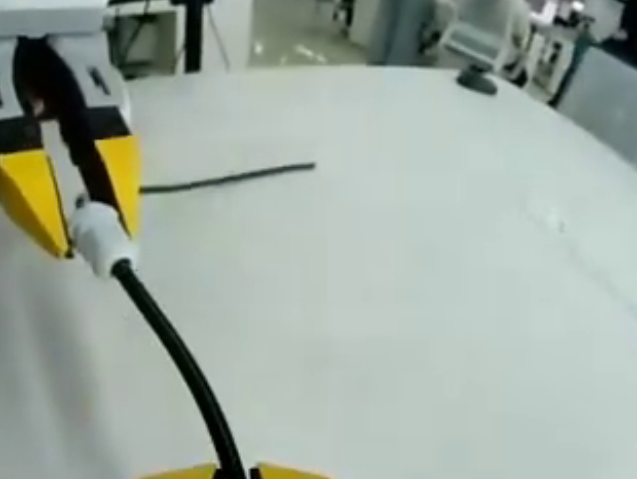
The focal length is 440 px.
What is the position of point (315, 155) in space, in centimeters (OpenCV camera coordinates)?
(-0.2, -9.2, 47.2)

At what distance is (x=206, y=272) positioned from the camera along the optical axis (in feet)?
0.984

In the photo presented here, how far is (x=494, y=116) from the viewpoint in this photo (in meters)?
0.762

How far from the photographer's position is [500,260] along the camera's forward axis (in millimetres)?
390

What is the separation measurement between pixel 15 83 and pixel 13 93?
0.012m

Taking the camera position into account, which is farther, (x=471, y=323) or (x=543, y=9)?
(x=543, y=9)

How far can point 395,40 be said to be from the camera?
3248 millimetres

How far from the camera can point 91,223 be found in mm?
153

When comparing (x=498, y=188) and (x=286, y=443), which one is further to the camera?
(x=498, y=188)

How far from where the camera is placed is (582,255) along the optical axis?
1.430ft

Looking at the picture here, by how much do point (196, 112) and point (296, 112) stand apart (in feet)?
0.437

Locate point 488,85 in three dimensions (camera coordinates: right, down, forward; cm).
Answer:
(39.2, -33.5, 87.9)

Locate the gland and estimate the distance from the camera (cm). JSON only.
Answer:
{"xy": [95, 241], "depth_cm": 14.9}

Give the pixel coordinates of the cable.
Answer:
(192, 373)

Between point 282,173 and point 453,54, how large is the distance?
291.5 centimetres

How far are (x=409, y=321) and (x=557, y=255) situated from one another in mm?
232

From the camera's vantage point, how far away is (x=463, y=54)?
2.742 m

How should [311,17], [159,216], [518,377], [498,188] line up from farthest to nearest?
[311,17], [498,188], [159,216], [518,377]

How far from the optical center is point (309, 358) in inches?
10.25
